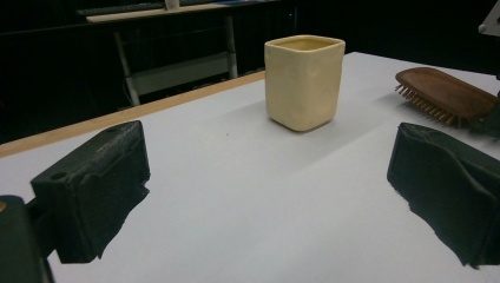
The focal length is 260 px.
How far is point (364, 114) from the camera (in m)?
0.39
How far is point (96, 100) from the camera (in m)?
1.49
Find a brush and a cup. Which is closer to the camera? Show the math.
Brush: pixel (445, 93), depth ≈ 34.9 cm
Cup: pixel (303, 80), depth ≈ 30.5 cm
Depths: 30.5 < 34.9
Closer: cup
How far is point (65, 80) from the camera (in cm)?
140.1
